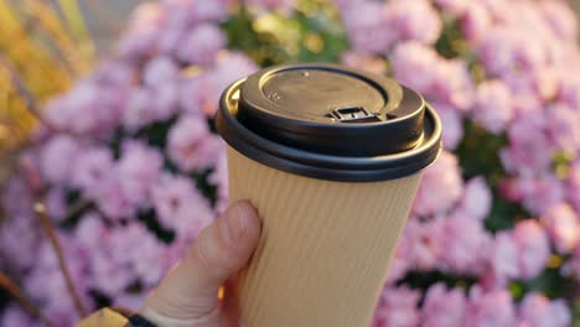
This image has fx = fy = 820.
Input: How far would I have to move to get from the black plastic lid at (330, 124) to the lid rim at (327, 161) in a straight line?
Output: 1.5 centimetres
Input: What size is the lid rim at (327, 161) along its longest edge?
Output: 8.6 centimetres
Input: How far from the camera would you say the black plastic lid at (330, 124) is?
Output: 32.6 centimetres
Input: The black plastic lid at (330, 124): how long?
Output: 9.1 centimetres
